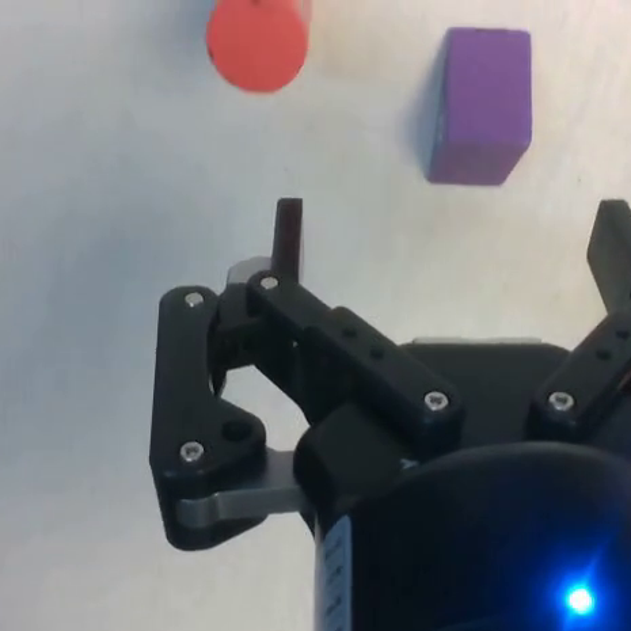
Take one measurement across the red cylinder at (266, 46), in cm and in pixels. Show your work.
Physical size ≈ 2.8 cm
Edge pixels: (206, 46), (308, 46)
Apparent size = 308 - 206 = 102 px
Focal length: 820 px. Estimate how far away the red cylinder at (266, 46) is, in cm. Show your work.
Depth = focal length · physical size / apparent size = 820 · 2.8 / 102 = 22.5 cm
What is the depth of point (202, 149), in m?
0.314
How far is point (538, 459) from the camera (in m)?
0.117
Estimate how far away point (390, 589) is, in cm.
10.8
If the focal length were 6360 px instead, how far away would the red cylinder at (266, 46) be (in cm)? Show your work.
Depth = focal length · physical size / apparent size = 6360 · 2.8 / 102 = 174.6 cm
